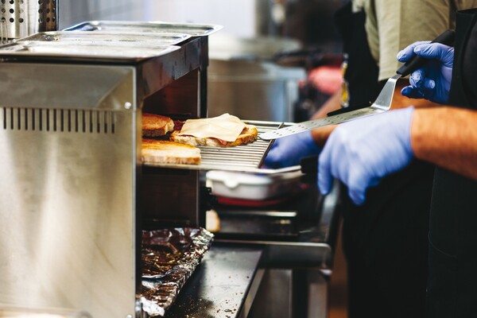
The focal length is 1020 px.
Prompt: Which lies at the greater depth: the blue latex glove at (366, 152) or the stainless steel pot at (252, 79)? Answer in a sentence.
Response: Out of the blue latex glove at (366, 152) and the stainless steel pot at (252, 79), the one further from the camera is the stainless steel pot.

Prompt: Quick check: width of the blue latex glove at (366, 152) (meters)? No need to be exact. Answer in a sentence.
Response: Width-wise, the blue latex glove at (366, 152) comes in at 0.1 m.

